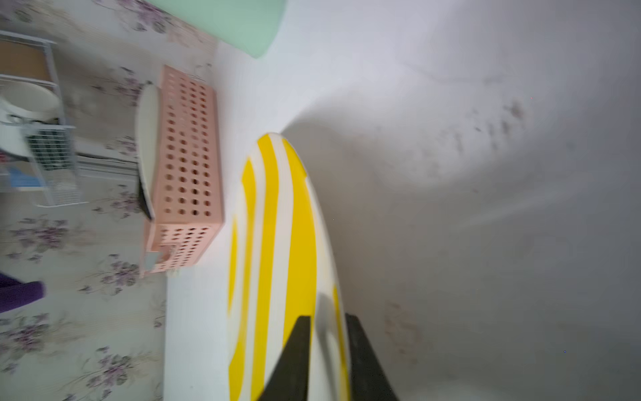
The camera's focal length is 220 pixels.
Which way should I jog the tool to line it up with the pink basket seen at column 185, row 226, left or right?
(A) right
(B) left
B
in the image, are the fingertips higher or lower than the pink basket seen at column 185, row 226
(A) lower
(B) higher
A
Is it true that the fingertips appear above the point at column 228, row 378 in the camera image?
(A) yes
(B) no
A
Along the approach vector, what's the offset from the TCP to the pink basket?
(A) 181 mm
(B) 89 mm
A
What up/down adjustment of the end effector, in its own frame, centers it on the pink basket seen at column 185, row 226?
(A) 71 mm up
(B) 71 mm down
B
